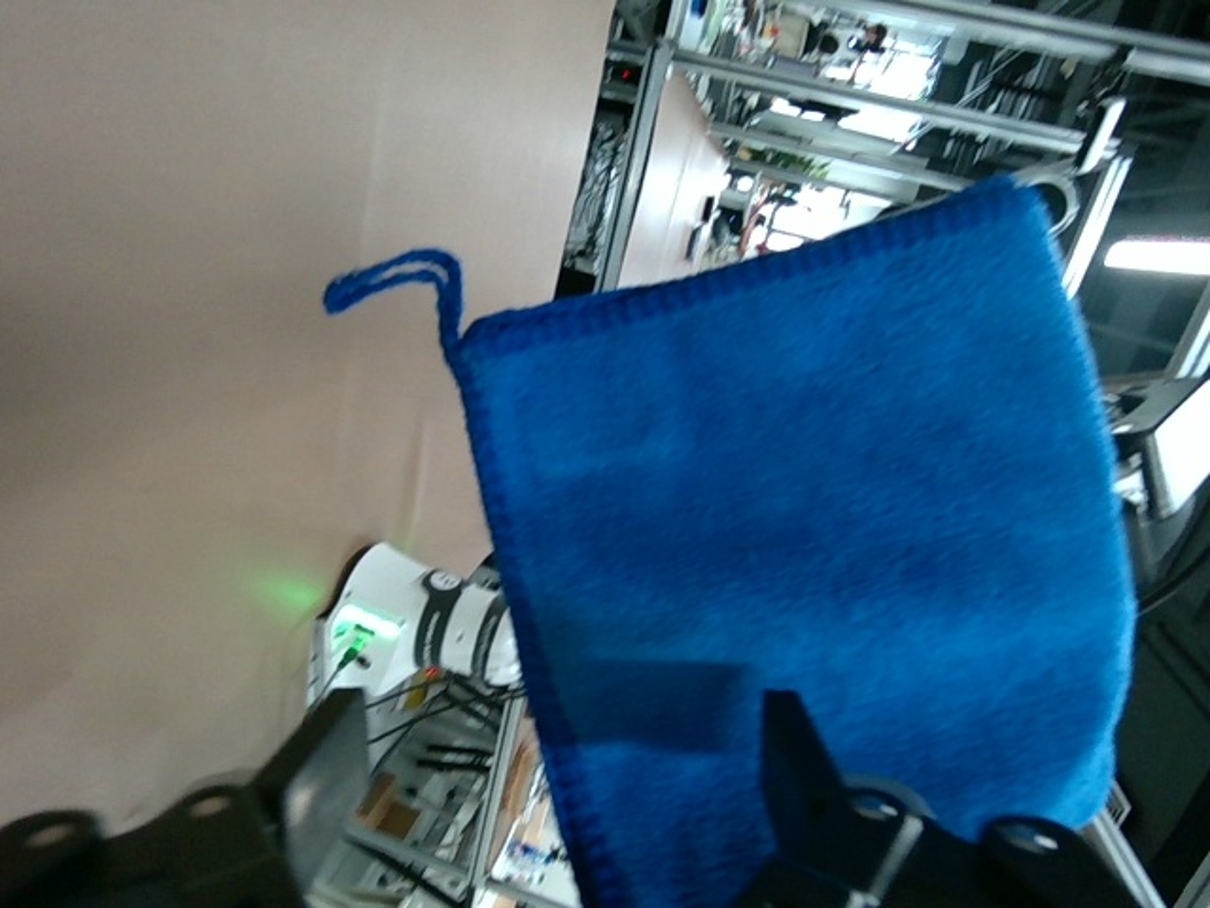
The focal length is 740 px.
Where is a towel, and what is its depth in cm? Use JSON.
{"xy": [813, 471], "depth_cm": 16.0}
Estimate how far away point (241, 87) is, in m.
0.531
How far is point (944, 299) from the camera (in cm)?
16.3
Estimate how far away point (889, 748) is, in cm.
15.4
